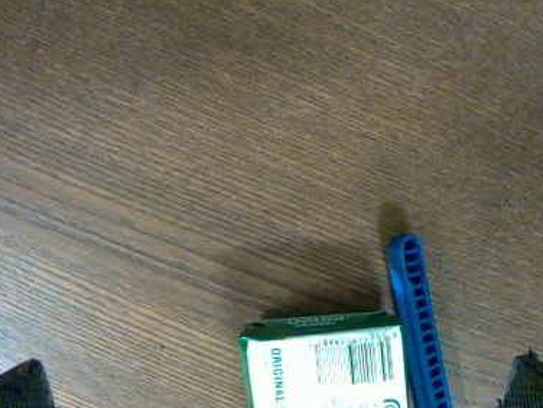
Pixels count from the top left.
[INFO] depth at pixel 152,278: 0.182 metres
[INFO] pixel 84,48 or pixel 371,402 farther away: pixel 84,48
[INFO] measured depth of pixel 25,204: 0.183 metres
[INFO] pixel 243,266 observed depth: 0.181 metres
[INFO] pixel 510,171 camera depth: 0.179 metres
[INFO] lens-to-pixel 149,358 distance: 0.181 metres
